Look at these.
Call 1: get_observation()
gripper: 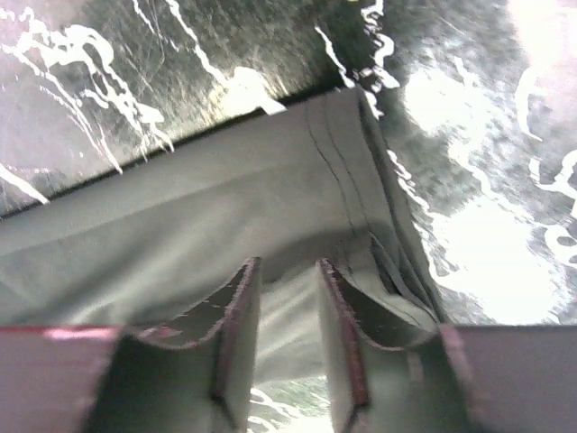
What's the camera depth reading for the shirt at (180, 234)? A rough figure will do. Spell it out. nineteen centimetres
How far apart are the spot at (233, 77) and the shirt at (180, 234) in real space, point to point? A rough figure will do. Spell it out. ten centimetres
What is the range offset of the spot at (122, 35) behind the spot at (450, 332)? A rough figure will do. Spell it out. ten centimetres
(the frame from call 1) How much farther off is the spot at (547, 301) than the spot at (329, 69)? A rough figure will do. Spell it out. six centimetres
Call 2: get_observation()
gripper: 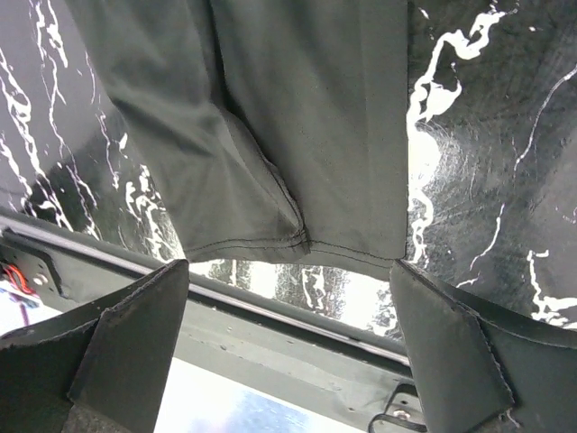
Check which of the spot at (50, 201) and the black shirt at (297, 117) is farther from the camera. the spot at (50, 201)
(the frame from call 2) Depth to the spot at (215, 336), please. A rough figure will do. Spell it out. thirty-nine centimetres
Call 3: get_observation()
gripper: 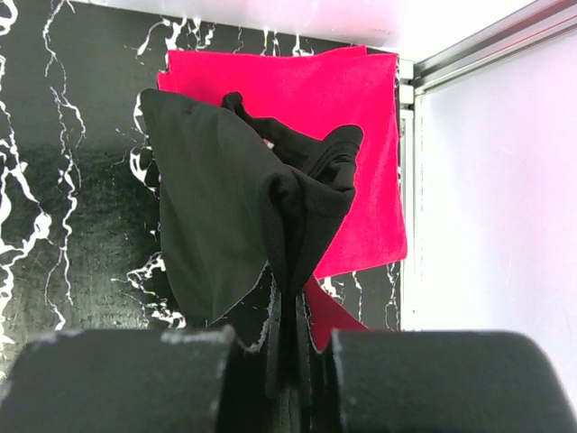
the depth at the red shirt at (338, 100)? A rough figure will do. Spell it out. thirty-five centimetres
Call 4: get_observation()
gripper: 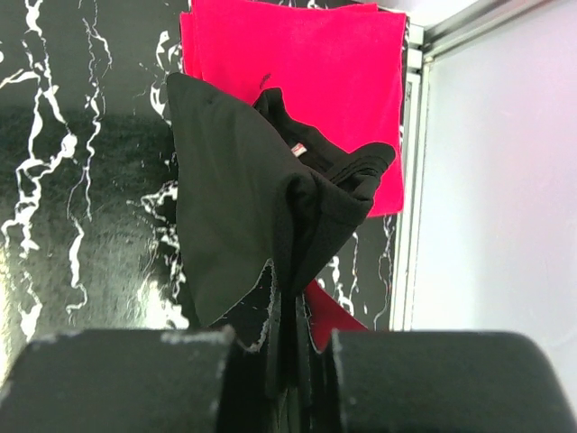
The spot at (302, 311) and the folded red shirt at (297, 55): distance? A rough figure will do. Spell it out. thirty-three centimetres
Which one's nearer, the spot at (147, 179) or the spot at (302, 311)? the spot at (302, 311)
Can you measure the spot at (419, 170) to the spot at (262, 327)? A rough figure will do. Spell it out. forty-three centimetres
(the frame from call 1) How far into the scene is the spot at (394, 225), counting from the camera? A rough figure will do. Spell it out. seventeen centimetres
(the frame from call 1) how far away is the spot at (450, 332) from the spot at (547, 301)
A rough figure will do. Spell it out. twenty centimetres
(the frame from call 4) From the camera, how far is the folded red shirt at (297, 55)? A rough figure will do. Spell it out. thirty-six centimetres
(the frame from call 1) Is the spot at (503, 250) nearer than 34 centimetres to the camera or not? yep
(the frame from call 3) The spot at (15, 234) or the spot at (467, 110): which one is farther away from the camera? the spot at (467, 110)
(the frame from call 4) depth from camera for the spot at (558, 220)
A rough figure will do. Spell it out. thirty-two centimetres
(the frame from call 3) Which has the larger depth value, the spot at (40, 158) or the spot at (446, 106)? the spot at (446, 106)
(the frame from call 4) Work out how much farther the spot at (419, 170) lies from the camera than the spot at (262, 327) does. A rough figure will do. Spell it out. thirty-eight centimetres
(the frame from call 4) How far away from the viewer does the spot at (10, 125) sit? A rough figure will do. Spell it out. thirty centimetres
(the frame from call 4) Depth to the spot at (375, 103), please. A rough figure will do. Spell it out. thirty-eight centimetres
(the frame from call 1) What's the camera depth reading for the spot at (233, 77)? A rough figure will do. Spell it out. thirteen centimetres
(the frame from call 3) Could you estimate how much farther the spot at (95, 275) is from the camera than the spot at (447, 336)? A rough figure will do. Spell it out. twenty-seven centimetres
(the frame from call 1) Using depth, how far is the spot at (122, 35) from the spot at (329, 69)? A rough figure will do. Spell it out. eight centimetres
